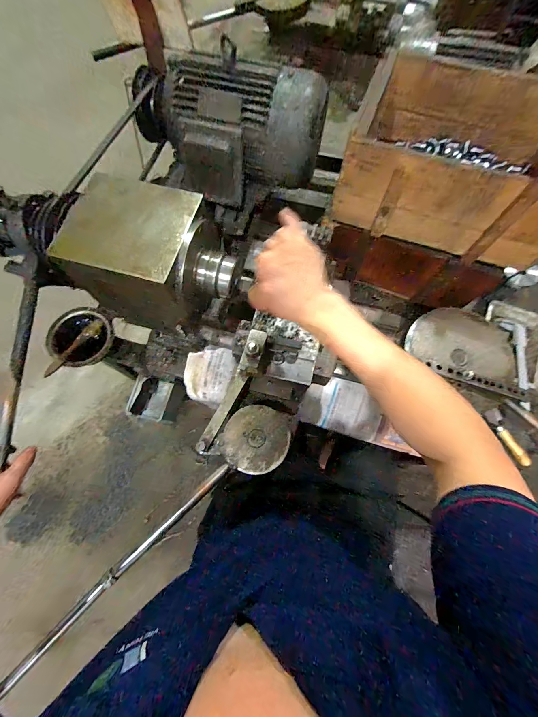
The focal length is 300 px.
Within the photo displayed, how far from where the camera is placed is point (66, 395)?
1.403m

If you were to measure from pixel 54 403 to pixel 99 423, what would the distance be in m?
0.243

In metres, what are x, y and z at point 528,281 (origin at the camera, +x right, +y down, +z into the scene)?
(0.556, -0.166, 0.637)

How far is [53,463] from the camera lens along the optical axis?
127.8 centimetres

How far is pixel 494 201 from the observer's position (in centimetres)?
43.2

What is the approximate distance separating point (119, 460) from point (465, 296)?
1.377 meters

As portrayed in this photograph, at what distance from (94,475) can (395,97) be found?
5.172 feet

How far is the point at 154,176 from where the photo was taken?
62.1cm

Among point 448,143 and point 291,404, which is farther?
point 448,143

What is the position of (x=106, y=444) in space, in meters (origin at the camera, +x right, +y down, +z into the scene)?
(-0.708, 0.374, 1.294)

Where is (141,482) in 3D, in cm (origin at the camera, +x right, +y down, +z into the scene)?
(-55.1, 53.7, 128.3)

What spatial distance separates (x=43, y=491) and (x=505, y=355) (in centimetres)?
164.1

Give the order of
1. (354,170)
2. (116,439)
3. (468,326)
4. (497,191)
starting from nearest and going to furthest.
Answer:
1. (497,191)
2. (354,170)
3. (468,326)
4. (116,439)

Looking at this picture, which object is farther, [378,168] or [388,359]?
[378,168]

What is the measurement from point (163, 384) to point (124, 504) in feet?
2.856

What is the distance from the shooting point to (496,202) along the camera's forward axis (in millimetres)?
432

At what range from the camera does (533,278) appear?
2.063 feet

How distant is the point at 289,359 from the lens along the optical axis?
1.494ft

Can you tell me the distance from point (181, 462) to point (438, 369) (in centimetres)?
115.5

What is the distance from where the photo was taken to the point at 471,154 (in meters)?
0.563

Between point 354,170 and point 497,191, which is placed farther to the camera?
point 354,170

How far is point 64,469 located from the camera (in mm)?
1278

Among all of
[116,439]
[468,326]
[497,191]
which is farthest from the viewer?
[116,439]
